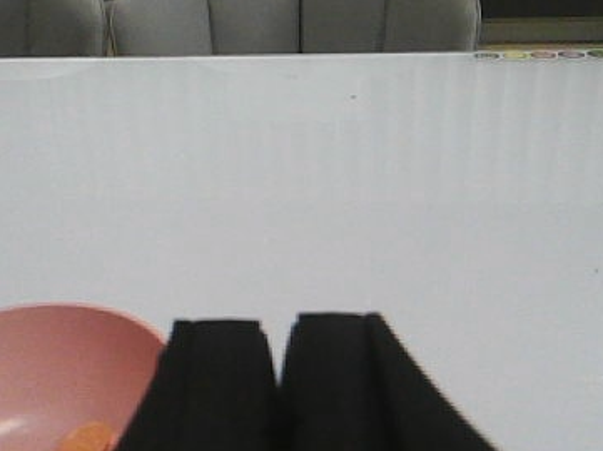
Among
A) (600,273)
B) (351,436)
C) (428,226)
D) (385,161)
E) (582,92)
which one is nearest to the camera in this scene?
(351,436)

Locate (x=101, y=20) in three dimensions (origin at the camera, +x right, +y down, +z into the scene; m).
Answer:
(-0.261, -0.266, 1.042)

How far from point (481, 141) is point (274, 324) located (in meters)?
0.287

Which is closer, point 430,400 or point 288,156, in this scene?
point 430,400

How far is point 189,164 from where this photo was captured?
0.624 m

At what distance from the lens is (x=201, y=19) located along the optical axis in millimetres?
1106

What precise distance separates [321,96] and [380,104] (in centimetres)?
5.6

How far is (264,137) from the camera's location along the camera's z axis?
0.666m

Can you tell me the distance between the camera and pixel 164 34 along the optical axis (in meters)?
1.074

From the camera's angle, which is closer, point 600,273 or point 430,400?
point 430,400

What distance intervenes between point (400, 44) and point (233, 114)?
0.429m

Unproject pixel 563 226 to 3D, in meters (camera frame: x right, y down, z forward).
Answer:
(0.166, 0.000, 0.535)

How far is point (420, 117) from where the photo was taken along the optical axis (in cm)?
69.9

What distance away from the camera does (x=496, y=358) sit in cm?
42.1

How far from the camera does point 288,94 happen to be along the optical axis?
2.473 feet

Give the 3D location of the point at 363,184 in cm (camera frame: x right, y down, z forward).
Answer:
(4.4, -2.9, 59.1)

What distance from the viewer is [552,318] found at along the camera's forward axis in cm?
45.0

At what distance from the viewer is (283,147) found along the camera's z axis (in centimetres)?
64.9

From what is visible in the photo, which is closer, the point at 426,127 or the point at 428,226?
the point at 428,226

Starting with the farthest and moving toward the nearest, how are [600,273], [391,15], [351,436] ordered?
[391,15] → [600,273] → [351,436]

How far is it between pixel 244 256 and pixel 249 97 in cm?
27.6

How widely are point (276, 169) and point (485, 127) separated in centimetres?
18.4

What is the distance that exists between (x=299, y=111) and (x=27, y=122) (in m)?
0.239
